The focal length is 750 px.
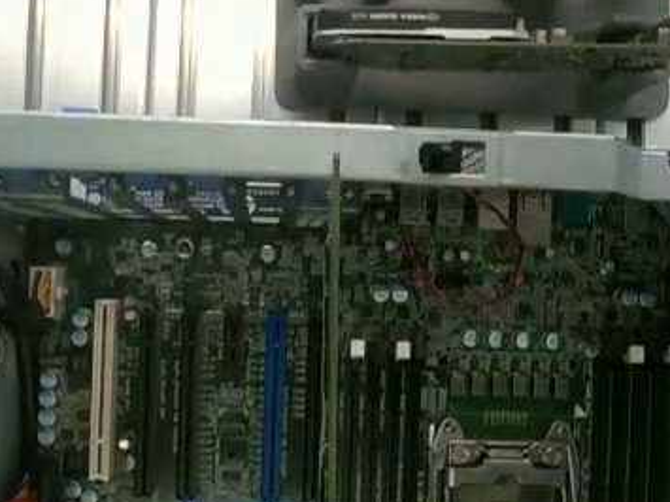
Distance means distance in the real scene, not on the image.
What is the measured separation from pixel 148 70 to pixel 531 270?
22.1cm

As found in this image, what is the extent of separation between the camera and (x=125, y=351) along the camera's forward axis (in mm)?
357

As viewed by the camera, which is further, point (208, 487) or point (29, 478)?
point (208, 487)

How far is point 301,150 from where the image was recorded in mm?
219

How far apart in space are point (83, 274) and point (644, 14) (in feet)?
1.048

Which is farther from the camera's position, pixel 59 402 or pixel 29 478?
pixel 59 402

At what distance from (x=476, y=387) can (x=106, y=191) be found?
0.206m

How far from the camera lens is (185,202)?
267 millimetres

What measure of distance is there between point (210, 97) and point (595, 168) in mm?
220

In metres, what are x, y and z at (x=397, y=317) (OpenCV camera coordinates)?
(0.030, 0.033, 0.370)

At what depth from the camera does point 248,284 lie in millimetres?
365

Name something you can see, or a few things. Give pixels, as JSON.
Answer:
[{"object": "ram", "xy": [336, 333]}]

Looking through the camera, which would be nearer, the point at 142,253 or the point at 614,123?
the point at 142,253

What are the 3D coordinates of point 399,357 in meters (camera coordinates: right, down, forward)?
(0.030, 0.050, 0.352)

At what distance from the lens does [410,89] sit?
388mm

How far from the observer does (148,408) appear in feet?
1.160

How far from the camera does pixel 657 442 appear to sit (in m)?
0.379

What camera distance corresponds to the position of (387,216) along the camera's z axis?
0.368 meters
